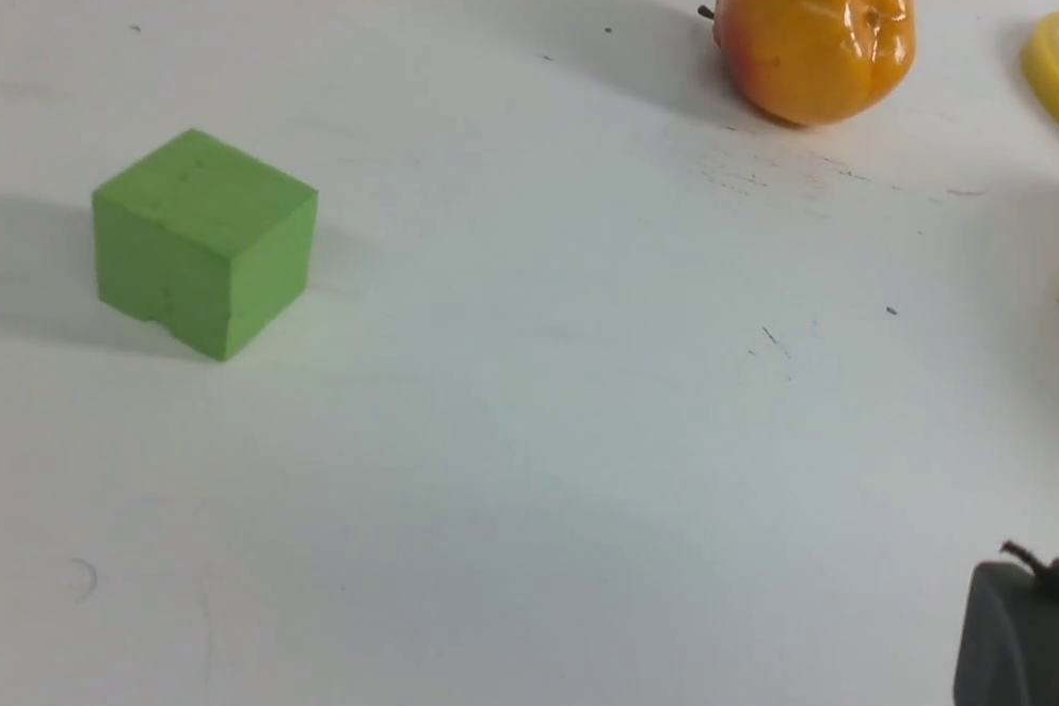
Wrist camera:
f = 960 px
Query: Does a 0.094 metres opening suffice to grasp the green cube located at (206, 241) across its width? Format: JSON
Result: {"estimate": true}
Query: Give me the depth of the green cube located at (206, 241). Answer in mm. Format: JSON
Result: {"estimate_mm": 209}
